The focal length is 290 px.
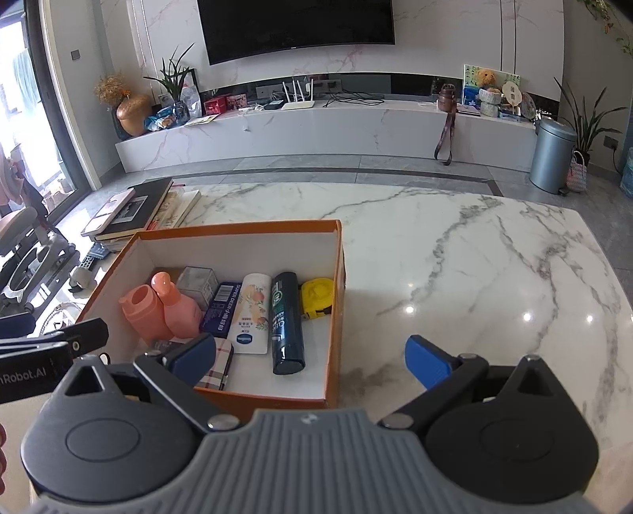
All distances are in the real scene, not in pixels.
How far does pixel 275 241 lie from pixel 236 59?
1.925m

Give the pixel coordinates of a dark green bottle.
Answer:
(286, 320)

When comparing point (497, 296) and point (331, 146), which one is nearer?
point (497, 296)

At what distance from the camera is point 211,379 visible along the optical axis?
303 mm

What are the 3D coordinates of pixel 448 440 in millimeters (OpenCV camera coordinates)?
(28, 35, 48)

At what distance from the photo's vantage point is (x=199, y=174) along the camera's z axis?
71.45 inches

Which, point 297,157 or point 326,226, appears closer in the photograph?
point 326,226

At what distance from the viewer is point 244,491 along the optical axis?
0.120 ft

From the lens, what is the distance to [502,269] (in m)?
0.401

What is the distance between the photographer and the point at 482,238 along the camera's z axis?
45.8cm

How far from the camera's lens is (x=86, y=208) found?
1.847 meters

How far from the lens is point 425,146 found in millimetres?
1566

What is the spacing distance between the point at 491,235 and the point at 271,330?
40.6 cm

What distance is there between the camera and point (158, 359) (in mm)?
85

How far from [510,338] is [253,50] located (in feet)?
6.492

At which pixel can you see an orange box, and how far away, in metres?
(237, 228), 0.354 metres

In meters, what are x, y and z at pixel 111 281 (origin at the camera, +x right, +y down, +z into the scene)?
(-0.263, 0.020, 0.323)

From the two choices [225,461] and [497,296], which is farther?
[497,296]

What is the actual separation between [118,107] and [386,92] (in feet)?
6.892

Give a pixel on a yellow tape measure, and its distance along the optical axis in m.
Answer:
(317, 297), 0.376 m
